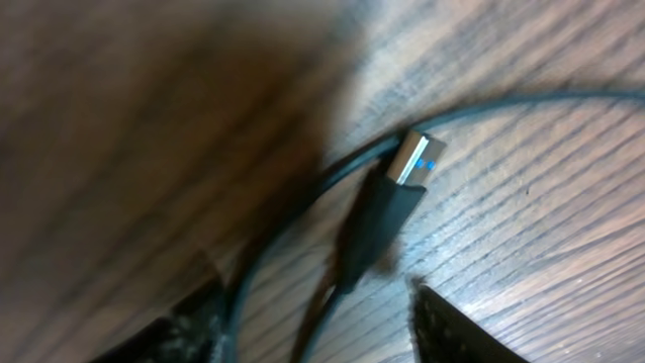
Q: How far does the camera sit from the spot at (425,65)? Give it in mm.
A: 82 millimeters
Q: please estimate depth for the spot at (122,189)
Give it in mm.
A: 84 millimeters
Q: Given 150 millimeters, is the spot at (469,278) nearer the camera than that?
A: yes
Q: Is the spot at (507,171) more distant from the camera than 64 millimeters?
A: yes
Q: Tell me: the spot at (335,336) or the spot at (511,93), which is nearer the camera?
A: the spot at (511,93)
Q: Depth reading at the spot at (576,31)? Give it in mm.
A: 84 millimeters
Q: distance from the spot at (511,93) to the spot at (335,336)? Give it in mm.
A: 94 millimeters
